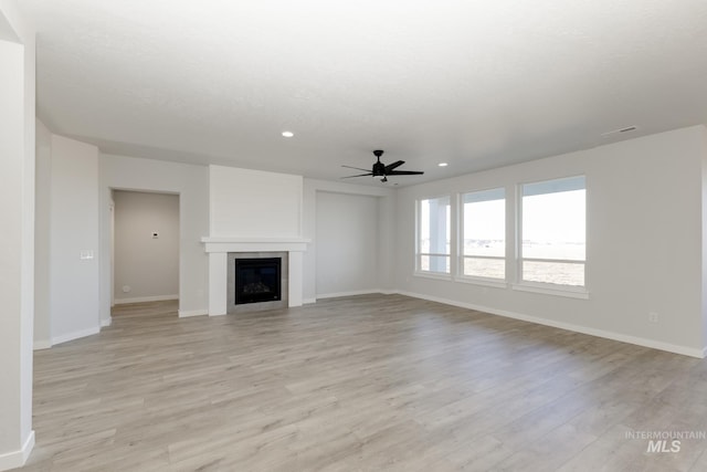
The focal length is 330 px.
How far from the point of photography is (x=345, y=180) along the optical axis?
755 cm

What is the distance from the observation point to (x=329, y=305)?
22.6ft

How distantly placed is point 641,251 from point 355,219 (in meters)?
5.57

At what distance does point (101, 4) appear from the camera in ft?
6.37

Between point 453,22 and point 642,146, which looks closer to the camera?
point 453,22

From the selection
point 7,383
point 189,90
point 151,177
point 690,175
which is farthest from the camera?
point 151,177

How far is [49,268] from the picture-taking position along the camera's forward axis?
4.27 m

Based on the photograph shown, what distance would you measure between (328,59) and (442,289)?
585 centimetres

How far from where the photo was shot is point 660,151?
13.9 feet

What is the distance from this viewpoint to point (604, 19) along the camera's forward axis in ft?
6.61

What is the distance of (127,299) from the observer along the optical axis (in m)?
6.95

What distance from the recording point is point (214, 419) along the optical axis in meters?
2.53

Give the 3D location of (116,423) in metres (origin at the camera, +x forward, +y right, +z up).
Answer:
(2.46, -1.77, -1.40)

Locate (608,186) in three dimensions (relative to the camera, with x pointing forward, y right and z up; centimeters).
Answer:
(475, 367, 72)

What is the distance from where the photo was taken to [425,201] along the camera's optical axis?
26.2 ft

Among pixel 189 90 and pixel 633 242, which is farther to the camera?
pixel 633 242

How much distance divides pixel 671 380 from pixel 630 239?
79.2 inches

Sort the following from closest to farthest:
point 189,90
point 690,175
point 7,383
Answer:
point 7,383 → point 189,90 → point 690,175

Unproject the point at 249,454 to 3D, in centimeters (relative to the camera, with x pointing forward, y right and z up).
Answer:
(210, -67, -140)

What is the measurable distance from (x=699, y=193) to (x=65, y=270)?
815 centimetres

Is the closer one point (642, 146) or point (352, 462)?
point (352, 462)

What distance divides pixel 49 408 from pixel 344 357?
2.64 metres

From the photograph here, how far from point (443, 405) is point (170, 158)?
5535mm
